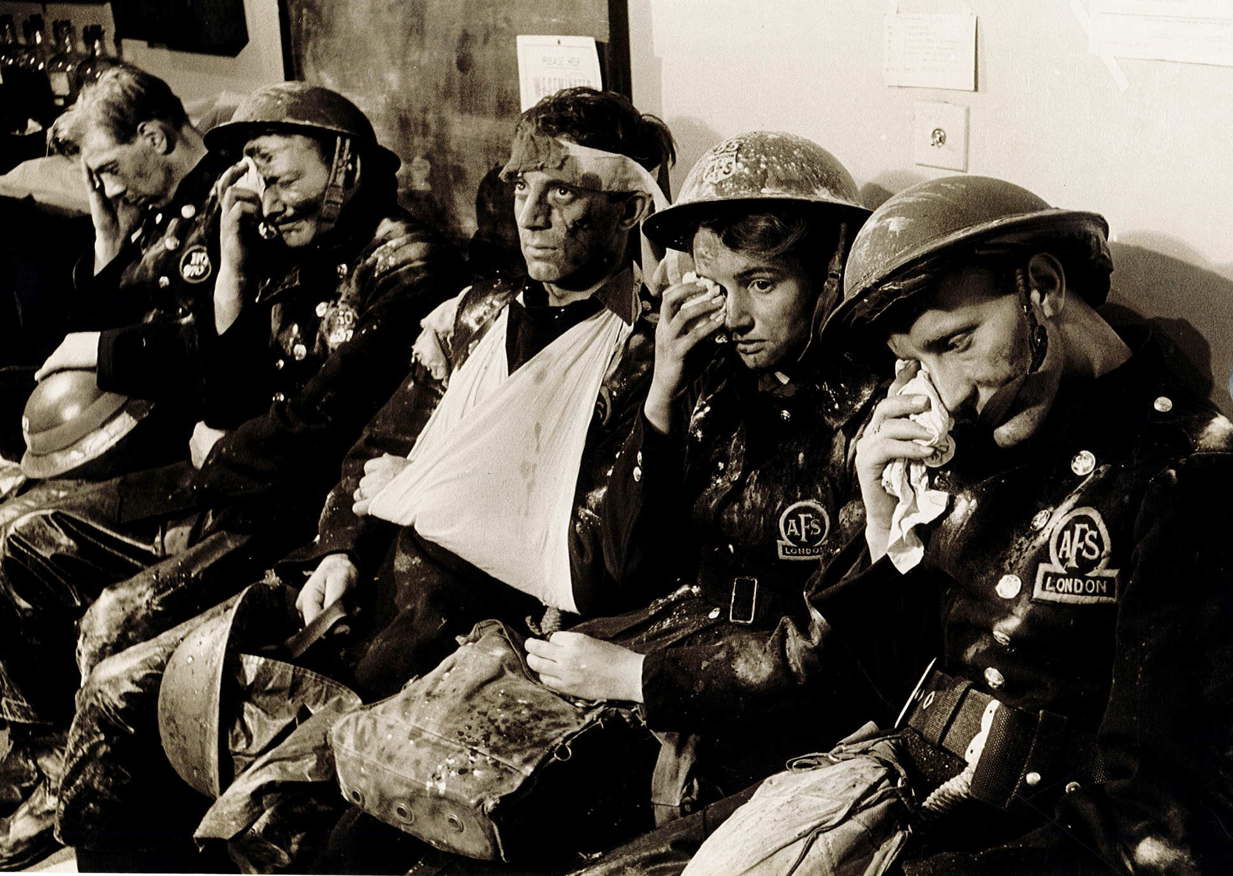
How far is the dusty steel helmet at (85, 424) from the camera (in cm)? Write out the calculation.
Endpoints: (20, 469), (151, 403)
Real span ~ 35.7 cm
Span in the image = sqrt((151 - 20)**2 + (469 - 403)**2) = 147 px
Focal length ~ 1330 px
Depth = focal length * real span / span in the image = 1330 * 35.7 / 147 = 323.0 cm
